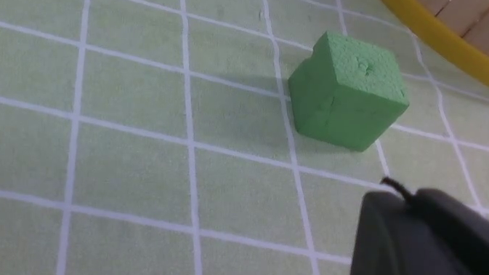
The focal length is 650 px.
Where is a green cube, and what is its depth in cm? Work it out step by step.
Pixel: (349, 99)
Edge pixels: (292, 75), (404, 111)
Size in the image = sqrt((404 - 292)^2 + (111 - 75)^2) = 118 px
Actual size: about 5.1 cm
Distance = focal length * actual size / size in the image = 650 * 5.1 / 118 = 28.1 cm
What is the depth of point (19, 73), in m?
0.252
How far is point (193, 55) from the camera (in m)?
0.297
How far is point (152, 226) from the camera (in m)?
0.229
